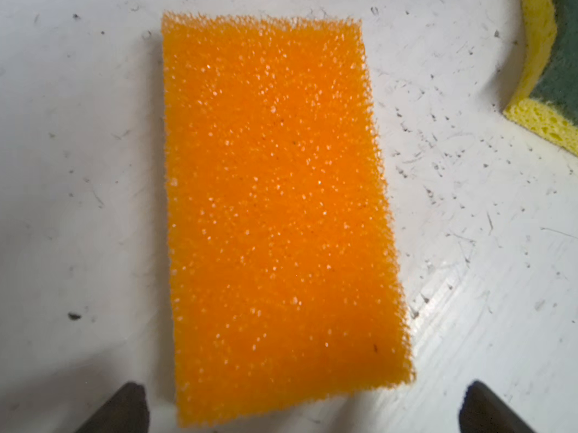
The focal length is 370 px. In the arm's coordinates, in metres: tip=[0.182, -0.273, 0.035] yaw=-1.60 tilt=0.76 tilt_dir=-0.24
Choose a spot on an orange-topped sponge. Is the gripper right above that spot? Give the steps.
Orange-topped sponge: pixel (277, 209)
Going straight down, the gripper lands at: (290, 391)
Error right in the picture ≈ -0.004 m
Error up in the picture ≈ 0.049 m
Picture right, in the arm's axes = (cos(yaw), sin(yaw)) = (cos(-1.60), sin(-1.60)) = (-0.029, -1.000)
Picture up, in the arm's axes = (-sin(yaw), cos(yaw)) = (1.000, -0.029)
Move = error right * picture right + error up * picture up = -0.004 * (-0.029, -1.000) + 0.049 * (1.000, -0.029) = (0.049, 0.003) m
New position = tip + move = (0.182, -0.273) + (0.049, 0.003) = (0.231, -0.270) m
Length of the move = sqrt(0.049^2 + 0.003^2) = 0.049 m
Lined up (within 0.02 m)? 0.049 >= 0.02, so no
